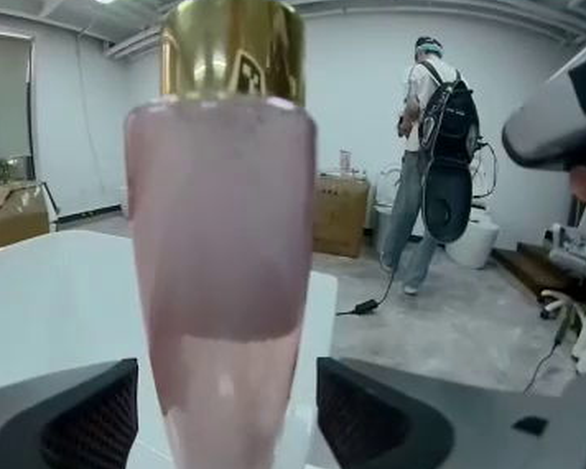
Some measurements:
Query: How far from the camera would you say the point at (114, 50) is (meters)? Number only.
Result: 2.617
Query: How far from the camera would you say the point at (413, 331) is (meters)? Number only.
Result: 1.272
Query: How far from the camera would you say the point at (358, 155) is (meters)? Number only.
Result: 2.889
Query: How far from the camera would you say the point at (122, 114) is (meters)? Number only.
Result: 3.330
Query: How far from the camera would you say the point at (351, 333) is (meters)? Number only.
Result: 1.221
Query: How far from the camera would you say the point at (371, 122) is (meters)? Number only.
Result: 2.757
